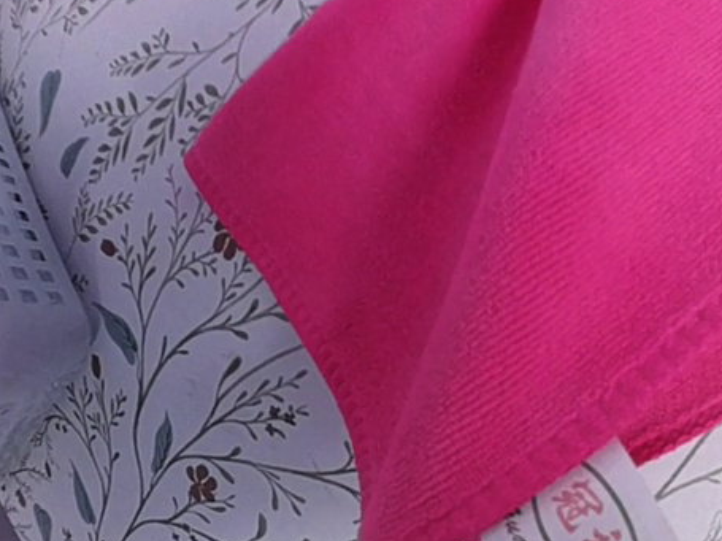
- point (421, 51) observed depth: 124 mm
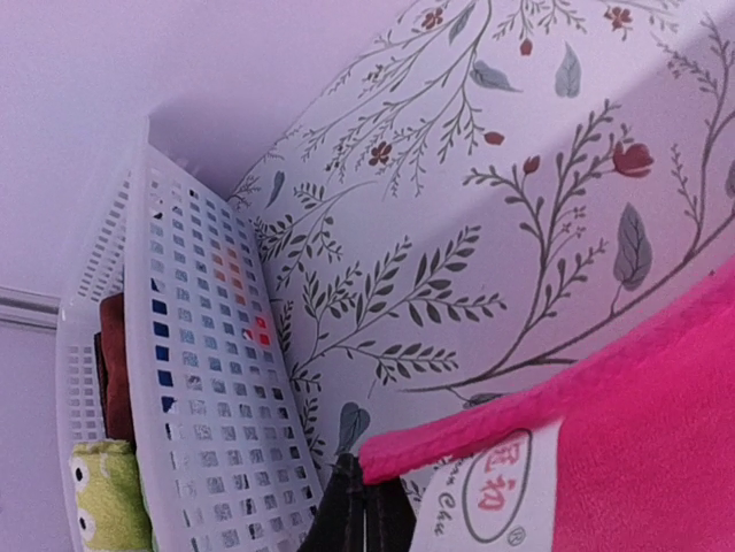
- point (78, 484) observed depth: 187 mm
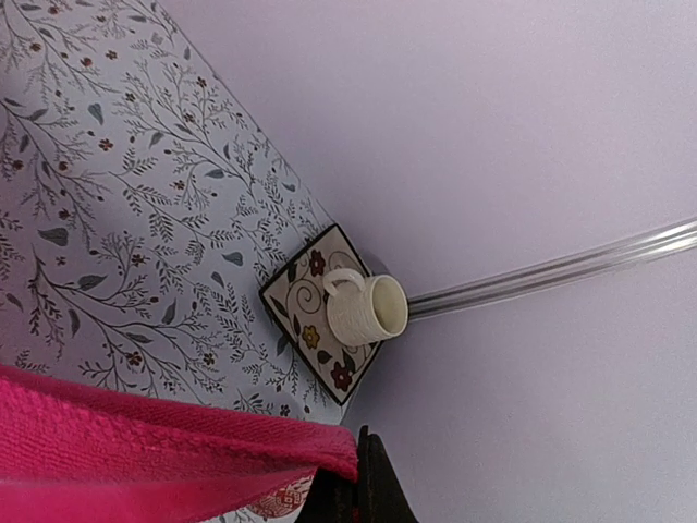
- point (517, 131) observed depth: 424 mm
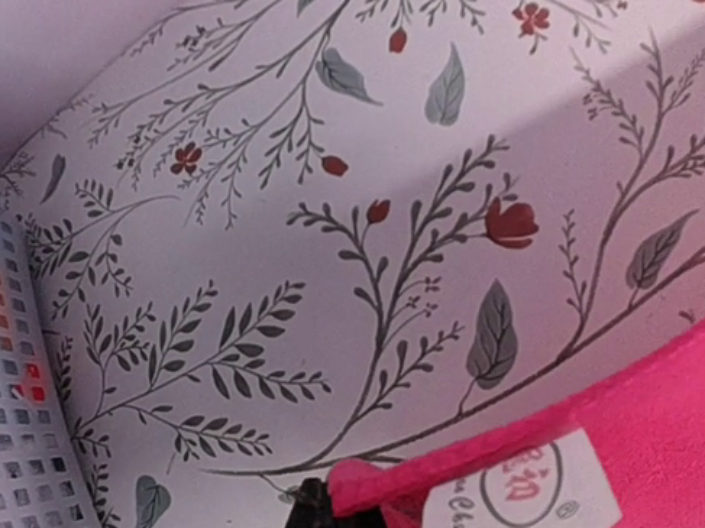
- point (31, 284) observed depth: 204 mm
